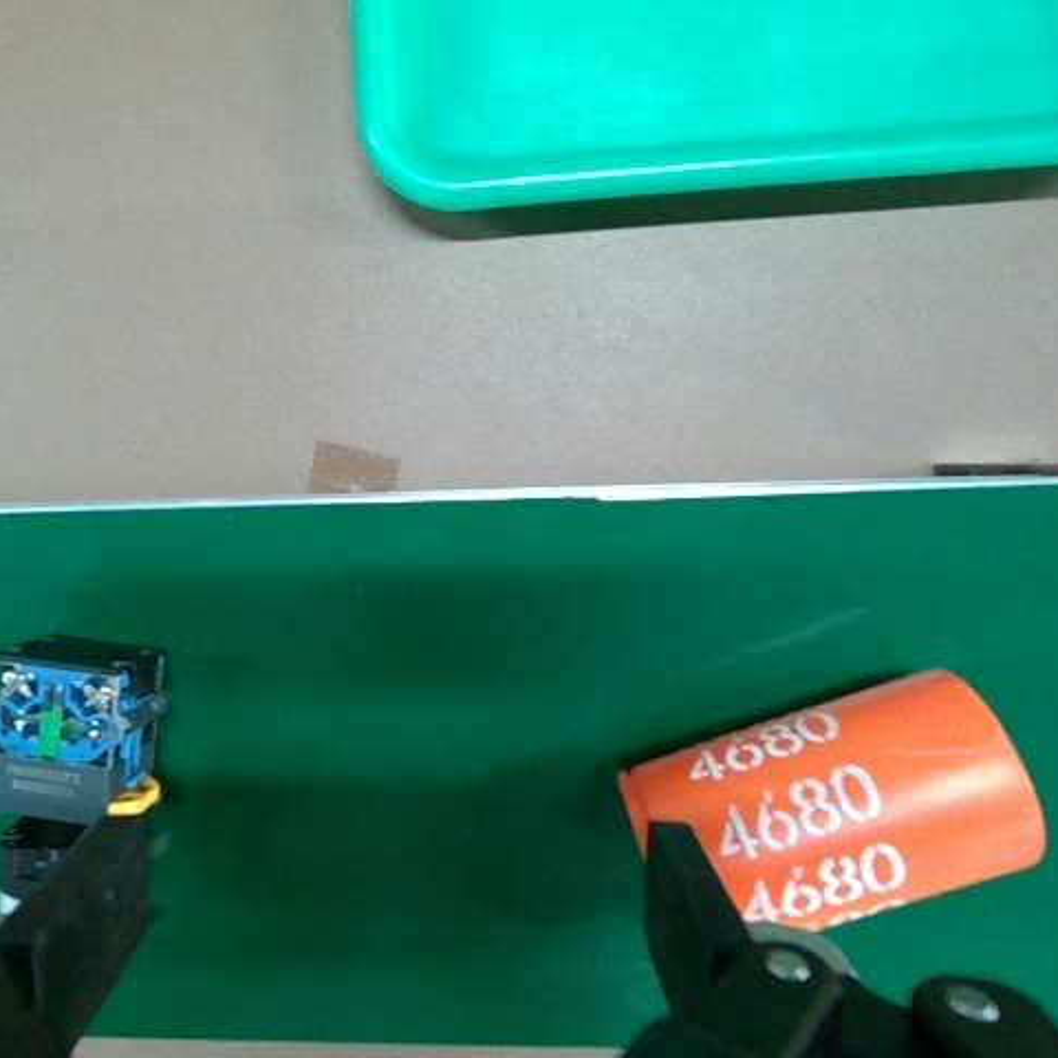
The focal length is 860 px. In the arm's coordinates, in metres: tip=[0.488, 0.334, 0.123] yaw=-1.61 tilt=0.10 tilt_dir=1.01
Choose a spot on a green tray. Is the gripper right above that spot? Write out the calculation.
Green tray: at (490, 100)
Going straight down, the gripper lands at: (436, 746)
Error right in the picture ≈ 0.015 m
Error up in the picture ≈ 0.191 m
Picture right, in the arm's axes = (cos(yaw), sin(yaw)) = (cos(-1.61), sin(-1.61)) = (-0.039, -0.999)
Picture up, in the arm's axes = (-sin(yaw), cos(yaw)) = (0.999, -0.039)
Move = error right × picture right + error up × picture up = 0.015 × (-0.039, -0.999) + 0.191 × (0.999, -0.039) = (0.190, -0.022) m
Goal = tip + move = (0.488, 0.334) + (0.190, -0.022) = (0.678, 0.312) m
Distance to move = √(0.190² + (-0.022)²) = 0.191 m
Lined up (within 0.02 m)? 0.191 ≥ 0.02, so no
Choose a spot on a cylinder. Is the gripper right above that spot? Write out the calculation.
Cylinder: at (882, 799)
Going straight down, the gripper lands at: (436, 746)
Error right in the picture ≈ 0.100 m
Error up in the picture ≈ -0.001 m
Picture right, in the arm's axes = (cos(yaw), sin(yaw)) = (cos(-1.61), sin(-1.61)) = (-0.039, -0.999)
Picture up, in the arm's axes = (-sin(yaw), cos(yaw)) = (0.999, -0.039)
Move = error right × picture right + error up × picture up = 0.100 × (-0.039, -0.999) + (-0.001) × (0.999, -0.039) = (-0.005, -0.100) m
Goal = tip + move = (0.488, 0.334) + (-0.005, -0.100) = (0.483, 0.234) m
Distance to move = √((-0.005)² + (-0.100)²) = 0.100 m
Lined up (within 0.02 m)? 0.100 ≥ 0.02, so no
